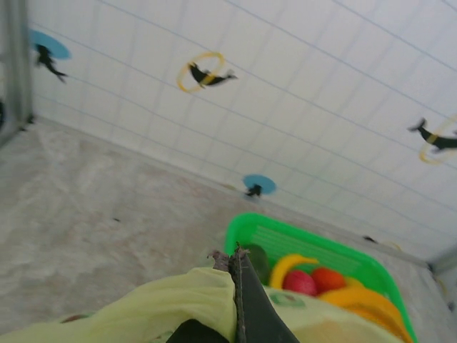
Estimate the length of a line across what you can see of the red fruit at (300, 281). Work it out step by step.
True size ≈ 5.6 cm
Opposite edges: (285, 277), (315, 285)
Size in pixels = √((315 − 285)² + (285 − 277)²) = 31 px
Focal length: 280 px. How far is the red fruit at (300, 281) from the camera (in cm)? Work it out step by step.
Distance from the camera = focal length × true size ÷ size in pixels = 280 × 5.6 ÷ 31 = 50.6 cm
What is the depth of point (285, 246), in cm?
56.9
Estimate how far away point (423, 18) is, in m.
0.453
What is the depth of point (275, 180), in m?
0.710
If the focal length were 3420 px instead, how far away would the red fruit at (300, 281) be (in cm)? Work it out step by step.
Distance from the camera = focal length × true size ÷ size in pixels = 3420 × 5.6 ÷ 31 = 617.8 cm
